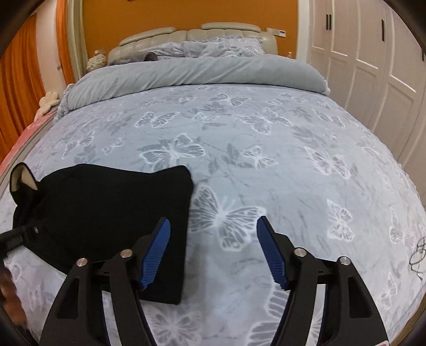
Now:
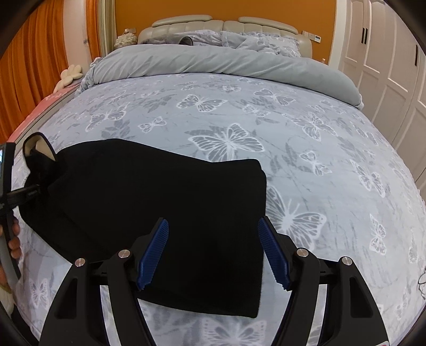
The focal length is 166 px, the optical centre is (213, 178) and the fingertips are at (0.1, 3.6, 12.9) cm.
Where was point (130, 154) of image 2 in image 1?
[92, 175]
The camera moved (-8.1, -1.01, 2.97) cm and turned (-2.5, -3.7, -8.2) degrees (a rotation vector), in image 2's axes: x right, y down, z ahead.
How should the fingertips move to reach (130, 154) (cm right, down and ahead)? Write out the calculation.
Match in image 1: (92, 175)
Lens distortion: too large to triangulate
Depth ≈ 25.1 cm
Right of the camera ≈ -14.1 cm
Down from the camera ≈ -4.1 cm
From the fingertips = (right, down, depth) − fingertips = (-14.1, -4.1, 25.1) − (0.1, 3.6, 12.9) = (-14.2, -7.7, 12.2) cm
Would the fingertips close on that exact spot? no
